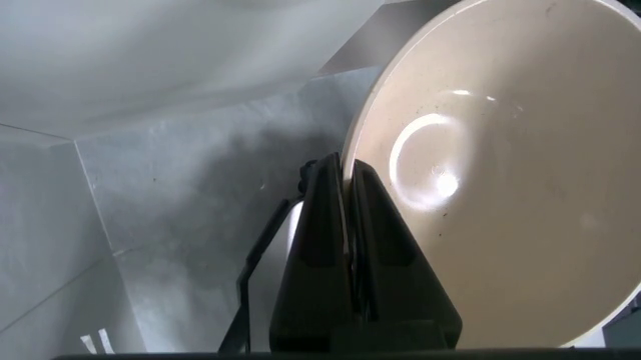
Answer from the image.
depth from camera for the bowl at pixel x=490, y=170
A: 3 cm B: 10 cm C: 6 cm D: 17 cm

D

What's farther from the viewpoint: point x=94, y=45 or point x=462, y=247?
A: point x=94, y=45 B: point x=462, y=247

A

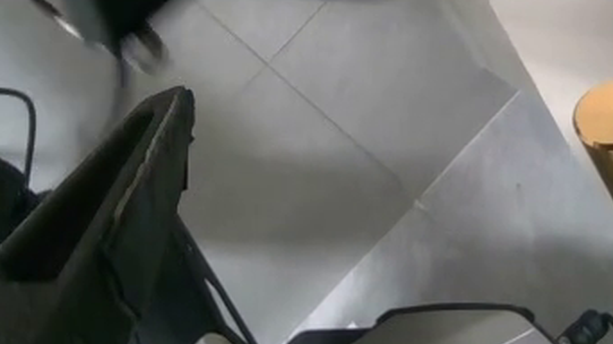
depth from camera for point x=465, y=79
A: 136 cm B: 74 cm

B

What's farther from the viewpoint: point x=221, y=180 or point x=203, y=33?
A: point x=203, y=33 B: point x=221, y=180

B

